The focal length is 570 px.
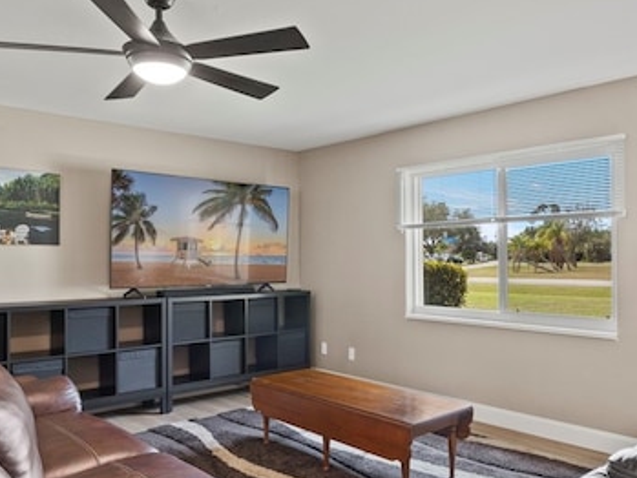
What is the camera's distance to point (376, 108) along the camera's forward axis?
4245 mm

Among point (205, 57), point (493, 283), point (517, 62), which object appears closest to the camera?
point (205, 57)

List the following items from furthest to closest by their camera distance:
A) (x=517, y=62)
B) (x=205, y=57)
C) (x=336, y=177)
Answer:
(x=336, y=177)
(x=517, y=62)
(x=205, y=57)

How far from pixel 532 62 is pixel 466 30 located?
2.07ft

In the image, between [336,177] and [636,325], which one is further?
[336,177]

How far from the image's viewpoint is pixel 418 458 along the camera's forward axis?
3377mm

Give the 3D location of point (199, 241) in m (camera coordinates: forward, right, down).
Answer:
(5.18, -1.02, 0.03)

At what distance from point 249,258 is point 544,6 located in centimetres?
364

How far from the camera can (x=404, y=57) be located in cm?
316

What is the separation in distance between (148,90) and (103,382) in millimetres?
2346

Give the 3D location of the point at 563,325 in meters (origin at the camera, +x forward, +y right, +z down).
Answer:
(3.74, 1.71, 0.60)

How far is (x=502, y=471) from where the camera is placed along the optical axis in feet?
10.2

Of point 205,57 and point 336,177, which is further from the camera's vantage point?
point 336,177

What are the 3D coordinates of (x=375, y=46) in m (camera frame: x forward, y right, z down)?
(3.02, 0.31, -1.02)

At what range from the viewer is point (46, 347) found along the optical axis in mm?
4611

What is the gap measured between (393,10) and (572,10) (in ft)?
2.66

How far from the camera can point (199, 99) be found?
419cm

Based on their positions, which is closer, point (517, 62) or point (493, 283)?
point (517, 62)

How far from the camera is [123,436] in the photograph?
8.66 feet

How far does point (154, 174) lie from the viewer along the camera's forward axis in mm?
4947

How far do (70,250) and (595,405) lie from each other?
4080 millimetres

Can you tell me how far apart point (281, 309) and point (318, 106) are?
2150 millimetres

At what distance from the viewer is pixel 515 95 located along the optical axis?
3803mm
